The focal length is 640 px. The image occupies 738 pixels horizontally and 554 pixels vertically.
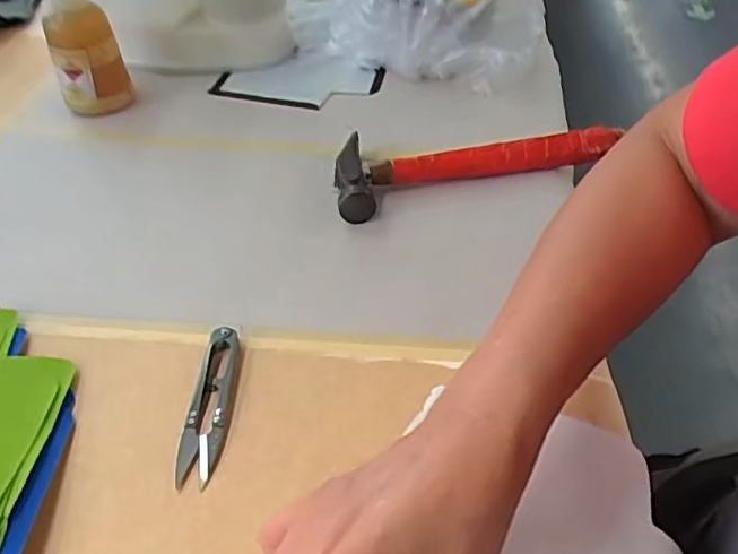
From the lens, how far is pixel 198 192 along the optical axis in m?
0.519

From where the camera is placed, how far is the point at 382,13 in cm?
60.9

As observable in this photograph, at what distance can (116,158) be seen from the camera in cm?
53.8

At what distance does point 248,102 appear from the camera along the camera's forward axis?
62.8cm

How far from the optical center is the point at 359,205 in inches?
18.80

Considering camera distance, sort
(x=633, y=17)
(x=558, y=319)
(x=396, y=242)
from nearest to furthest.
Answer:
(x=558, y=319)
(x=396, y=242)
(x=633, y=17)

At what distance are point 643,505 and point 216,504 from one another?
21.7 cm

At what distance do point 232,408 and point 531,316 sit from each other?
18.2 cm

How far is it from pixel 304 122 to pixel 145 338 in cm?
31.1

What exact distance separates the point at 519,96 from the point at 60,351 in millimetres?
474

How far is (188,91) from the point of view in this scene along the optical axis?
652mm

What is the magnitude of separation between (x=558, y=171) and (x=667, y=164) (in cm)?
19.6

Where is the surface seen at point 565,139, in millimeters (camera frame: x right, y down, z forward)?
(161, -112, 520)

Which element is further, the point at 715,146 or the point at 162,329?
the point at 162,329

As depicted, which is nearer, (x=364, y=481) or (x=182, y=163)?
(x=364, y=481)

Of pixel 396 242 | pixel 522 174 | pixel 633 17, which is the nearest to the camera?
pixel 396 242

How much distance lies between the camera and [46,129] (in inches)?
22.63

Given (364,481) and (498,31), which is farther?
(498,31)

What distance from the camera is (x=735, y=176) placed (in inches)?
12.01

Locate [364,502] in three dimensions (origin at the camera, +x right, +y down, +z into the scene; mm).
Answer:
(-2, 86, 242)

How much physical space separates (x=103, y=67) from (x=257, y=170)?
0.184m

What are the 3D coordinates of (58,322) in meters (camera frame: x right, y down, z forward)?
(-0.208, 0.031, 0.425)

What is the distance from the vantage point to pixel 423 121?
2.160ft
